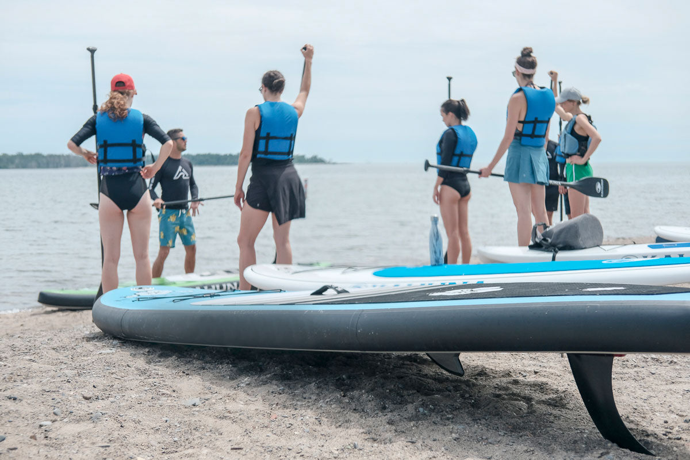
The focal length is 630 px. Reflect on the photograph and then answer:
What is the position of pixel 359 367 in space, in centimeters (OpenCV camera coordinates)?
(7, 70, 321)

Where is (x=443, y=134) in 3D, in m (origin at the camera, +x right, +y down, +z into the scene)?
(0.92, -0.89, 5.84)

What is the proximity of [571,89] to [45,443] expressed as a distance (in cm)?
536

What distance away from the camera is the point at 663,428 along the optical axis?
2441mm

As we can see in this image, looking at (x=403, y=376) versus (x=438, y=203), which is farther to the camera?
(x=438, y=203)

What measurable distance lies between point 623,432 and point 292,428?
1231mm

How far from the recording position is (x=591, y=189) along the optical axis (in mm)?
5641

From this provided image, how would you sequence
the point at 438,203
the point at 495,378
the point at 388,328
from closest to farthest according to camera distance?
the point at 388,328
the point at 495,378
the point at 438,203

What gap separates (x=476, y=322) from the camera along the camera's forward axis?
95.2 inches

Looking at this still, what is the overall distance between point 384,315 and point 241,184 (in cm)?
210

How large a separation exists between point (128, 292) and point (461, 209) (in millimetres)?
3046

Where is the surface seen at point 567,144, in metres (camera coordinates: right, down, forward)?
(2.21, -0.85, 6.21)

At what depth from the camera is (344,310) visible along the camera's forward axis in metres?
2.80

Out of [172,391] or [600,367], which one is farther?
[172,391]

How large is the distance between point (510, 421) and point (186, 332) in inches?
68.2

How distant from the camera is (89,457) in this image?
2.16 meters

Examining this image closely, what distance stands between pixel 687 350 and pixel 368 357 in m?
1.68

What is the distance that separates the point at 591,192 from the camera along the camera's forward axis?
222 inches

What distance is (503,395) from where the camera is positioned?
284 cm

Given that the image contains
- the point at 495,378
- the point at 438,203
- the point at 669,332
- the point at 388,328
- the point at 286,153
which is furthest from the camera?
the point at 438,203

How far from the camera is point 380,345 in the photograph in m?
2.65

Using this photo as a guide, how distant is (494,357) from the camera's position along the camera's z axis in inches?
137

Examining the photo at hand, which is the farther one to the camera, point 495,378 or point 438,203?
point 438,203
